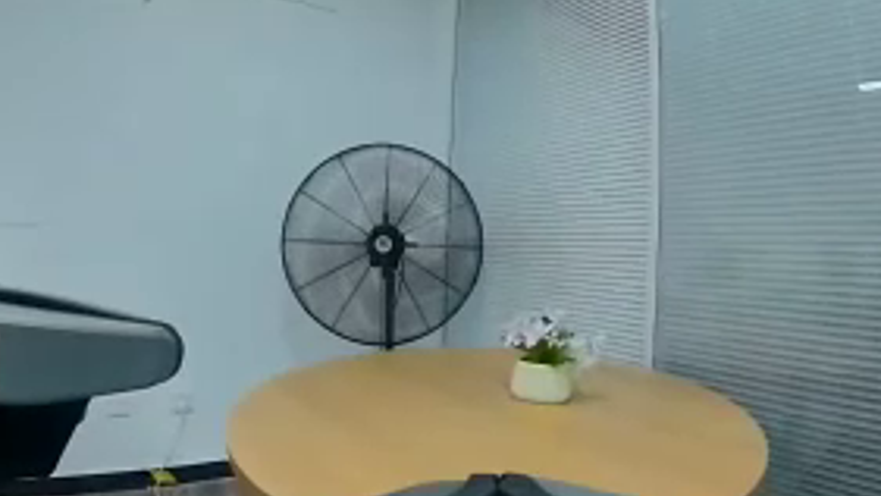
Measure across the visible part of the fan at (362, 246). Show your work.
Real size ≈ 76.6 cm
Endpoints: (283, 246), (481, 246)
Size in pixels = 481 - 283 = 198 px
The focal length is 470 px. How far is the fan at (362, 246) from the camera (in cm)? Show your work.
Distance from the camera = focal length × real size / size in pixels = 470 × 76.6 / 198 = 181.8 cm
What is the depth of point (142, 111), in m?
1.574
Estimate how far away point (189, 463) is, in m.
1.695
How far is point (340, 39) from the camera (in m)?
2.043
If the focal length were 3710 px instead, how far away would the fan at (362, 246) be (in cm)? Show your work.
Distance from the camera = focal length × real size / size in pixels = 3710 × 76.6 / 198 = 1435.3 cm
